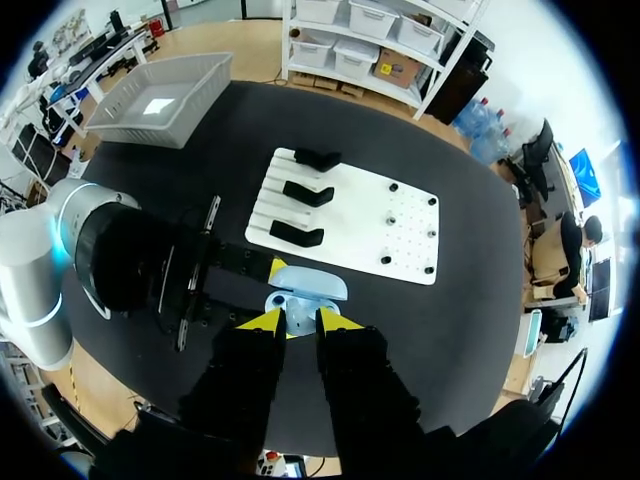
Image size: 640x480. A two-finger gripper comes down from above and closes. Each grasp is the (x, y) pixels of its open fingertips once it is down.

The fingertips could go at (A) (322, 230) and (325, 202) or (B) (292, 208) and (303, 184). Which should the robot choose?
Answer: B

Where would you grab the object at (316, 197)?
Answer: [[303, 211], [309, 185]]

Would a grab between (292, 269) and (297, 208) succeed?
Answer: No

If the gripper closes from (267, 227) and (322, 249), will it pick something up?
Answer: Yes

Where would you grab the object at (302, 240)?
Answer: [[265, 231], [325, 241]]

